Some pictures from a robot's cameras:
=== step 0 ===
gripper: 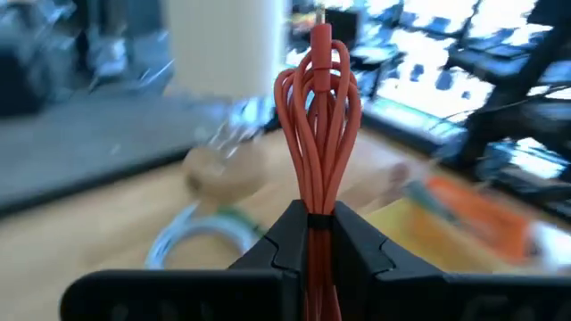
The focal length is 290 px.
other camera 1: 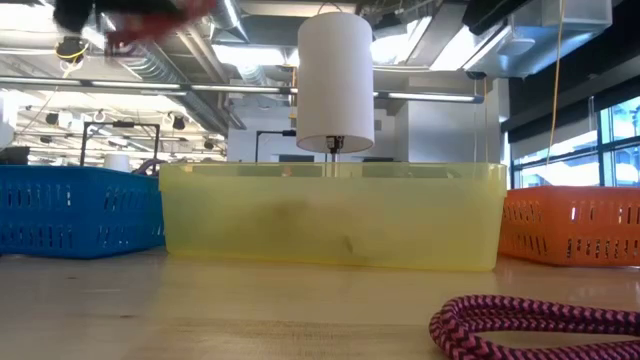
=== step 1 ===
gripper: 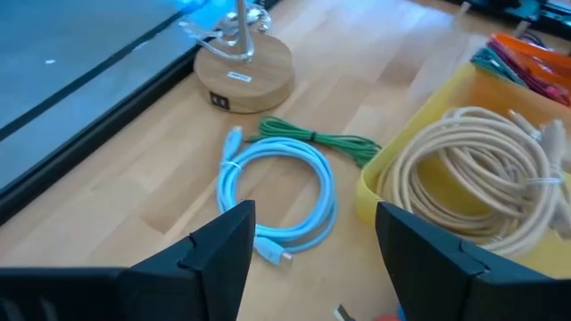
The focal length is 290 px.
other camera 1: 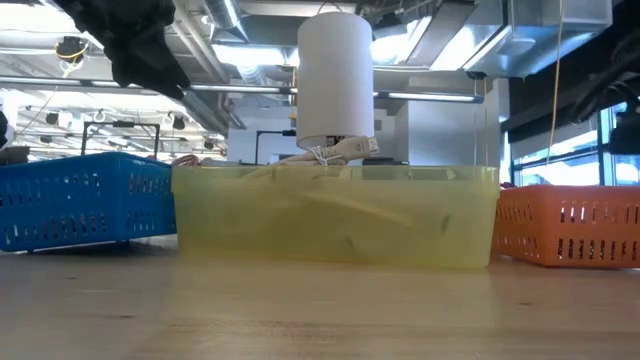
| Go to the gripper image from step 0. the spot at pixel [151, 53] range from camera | 11.8 feet. |
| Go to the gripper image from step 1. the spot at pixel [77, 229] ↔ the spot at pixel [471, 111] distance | 1.5 feet. |
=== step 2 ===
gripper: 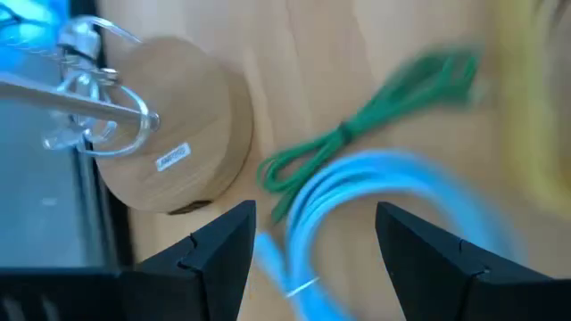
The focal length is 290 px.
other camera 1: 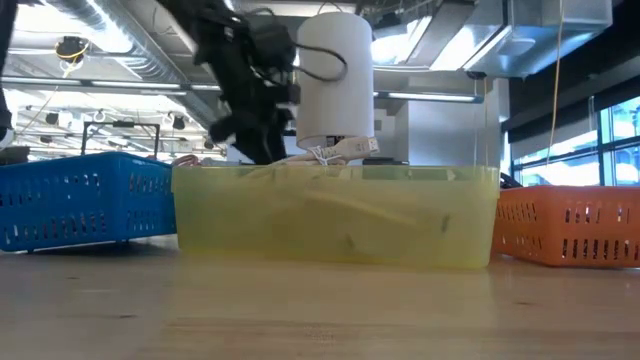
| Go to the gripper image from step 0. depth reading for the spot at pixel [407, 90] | 10.4 feet. |
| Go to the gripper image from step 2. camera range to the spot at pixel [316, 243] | 0.7 feet. |
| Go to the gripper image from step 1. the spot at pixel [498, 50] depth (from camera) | 1.3 feet. |
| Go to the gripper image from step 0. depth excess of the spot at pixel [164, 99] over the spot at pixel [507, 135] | 7.8 feet. |
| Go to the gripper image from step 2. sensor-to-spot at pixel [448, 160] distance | 0.6 feet. |
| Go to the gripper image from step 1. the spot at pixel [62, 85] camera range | 5.3 feet. |
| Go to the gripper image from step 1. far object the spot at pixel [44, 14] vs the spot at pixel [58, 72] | The spot at pixel [44, 14]. |
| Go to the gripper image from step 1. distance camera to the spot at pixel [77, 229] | 1.0 feet. |
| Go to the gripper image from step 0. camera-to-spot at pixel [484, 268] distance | 1.2 feet. |
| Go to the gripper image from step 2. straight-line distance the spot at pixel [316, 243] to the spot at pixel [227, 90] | 0.4 feet. |
